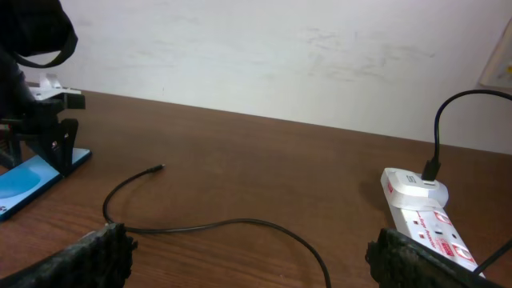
the black plug @ (430, 170) L-R distance from jaws	23 cm to the right.
